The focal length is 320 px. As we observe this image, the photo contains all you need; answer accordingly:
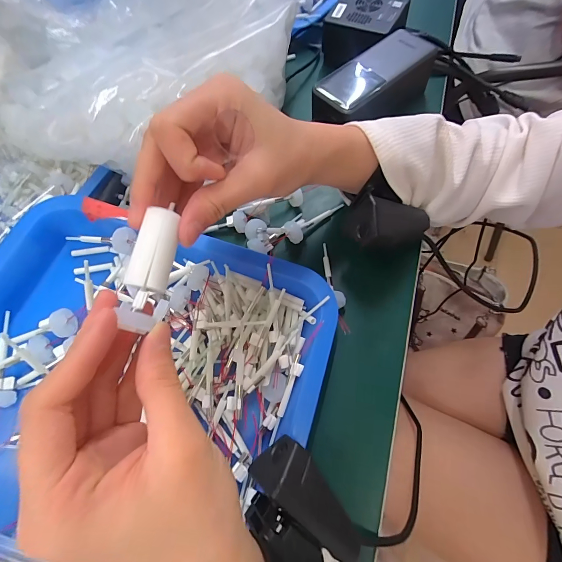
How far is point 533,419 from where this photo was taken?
0.312 metres

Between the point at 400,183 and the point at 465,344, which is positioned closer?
the point at 400,183

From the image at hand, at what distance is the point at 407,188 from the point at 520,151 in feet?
0.339

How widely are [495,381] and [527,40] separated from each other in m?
0.668

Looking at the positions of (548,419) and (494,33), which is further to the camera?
(494,33)

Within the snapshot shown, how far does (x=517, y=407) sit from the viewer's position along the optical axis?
0.365 metres

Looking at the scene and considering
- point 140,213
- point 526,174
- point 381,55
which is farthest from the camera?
point 381,55

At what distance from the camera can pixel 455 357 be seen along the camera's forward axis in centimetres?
43.4

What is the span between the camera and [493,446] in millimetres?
378

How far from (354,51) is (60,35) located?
31.5 cm

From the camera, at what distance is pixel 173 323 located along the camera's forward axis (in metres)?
0.259

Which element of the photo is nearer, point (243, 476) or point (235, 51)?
point (243, 476)

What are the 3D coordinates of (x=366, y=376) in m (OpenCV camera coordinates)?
(0.067, 0.075, 0.255)

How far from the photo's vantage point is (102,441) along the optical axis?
5.74 inches

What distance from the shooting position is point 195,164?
0.159m

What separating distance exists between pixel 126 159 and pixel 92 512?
267 millimetres

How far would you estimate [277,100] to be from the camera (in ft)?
1.051

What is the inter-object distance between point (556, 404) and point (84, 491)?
0.367 m

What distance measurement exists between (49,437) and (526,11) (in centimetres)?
94.6

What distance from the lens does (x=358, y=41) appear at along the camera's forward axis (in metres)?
0.345

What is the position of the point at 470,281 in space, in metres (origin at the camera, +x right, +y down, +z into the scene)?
(0.486, -0.001, 0.824)

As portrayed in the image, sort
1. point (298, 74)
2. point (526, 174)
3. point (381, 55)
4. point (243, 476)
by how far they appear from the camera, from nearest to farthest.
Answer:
point (243, 476) → point (526, 174) → point (381, 55) → point (298, 74)

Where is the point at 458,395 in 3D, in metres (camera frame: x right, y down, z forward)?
(0.222, 0.142, 0.406)
